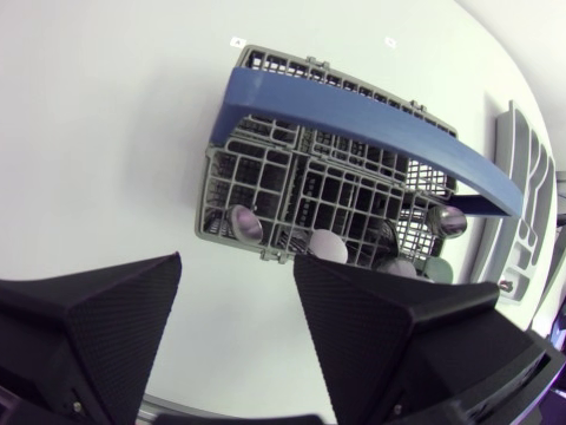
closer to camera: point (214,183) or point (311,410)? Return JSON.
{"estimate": "point (214,183)"}
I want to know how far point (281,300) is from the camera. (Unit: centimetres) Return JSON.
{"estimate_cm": 31.6}
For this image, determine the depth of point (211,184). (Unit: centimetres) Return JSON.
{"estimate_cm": 17.6}
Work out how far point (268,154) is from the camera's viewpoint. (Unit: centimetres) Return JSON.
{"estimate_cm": 18.2}
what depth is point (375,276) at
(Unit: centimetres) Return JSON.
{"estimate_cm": 7.0}
